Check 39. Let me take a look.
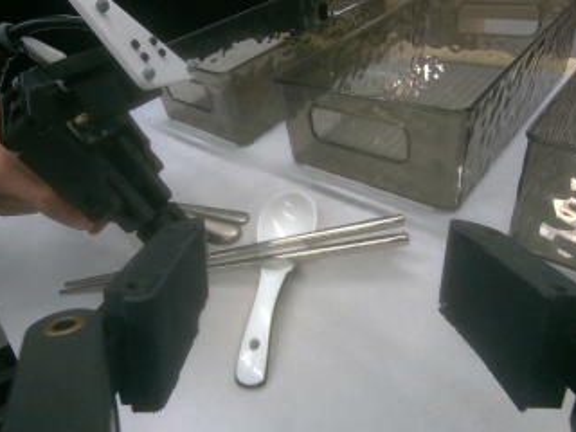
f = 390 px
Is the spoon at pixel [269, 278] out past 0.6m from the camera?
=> nope
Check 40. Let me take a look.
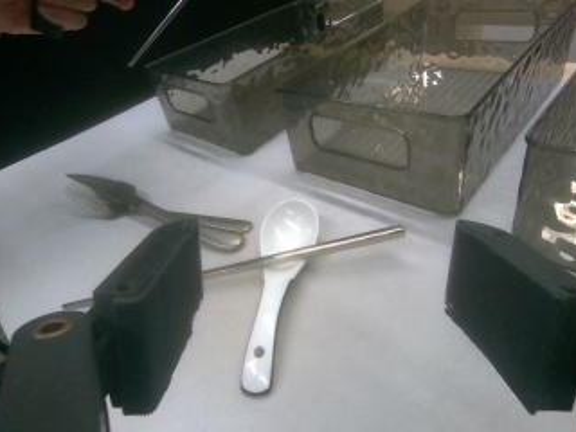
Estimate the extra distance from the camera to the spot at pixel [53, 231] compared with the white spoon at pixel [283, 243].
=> 0.077m
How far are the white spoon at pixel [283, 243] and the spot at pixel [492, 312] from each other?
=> 0.201m
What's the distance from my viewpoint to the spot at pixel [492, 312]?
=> 0.084m
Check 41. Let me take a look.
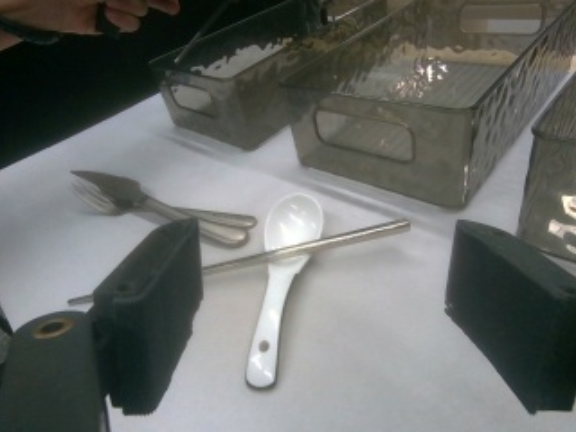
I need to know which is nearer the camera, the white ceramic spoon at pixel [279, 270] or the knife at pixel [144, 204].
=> the white ceramic spoon
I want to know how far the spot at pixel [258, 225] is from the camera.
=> 0.302m
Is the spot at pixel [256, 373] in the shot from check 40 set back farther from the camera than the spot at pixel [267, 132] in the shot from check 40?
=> nope
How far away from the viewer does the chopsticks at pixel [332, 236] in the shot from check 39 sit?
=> 0.253m
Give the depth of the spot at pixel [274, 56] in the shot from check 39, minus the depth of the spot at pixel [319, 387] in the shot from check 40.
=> 0.176m
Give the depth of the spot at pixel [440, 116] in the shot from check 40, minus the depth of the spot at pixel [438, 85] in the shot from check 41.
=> -0.189m
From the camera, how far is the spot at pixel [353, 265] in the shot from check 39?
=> 0.249m
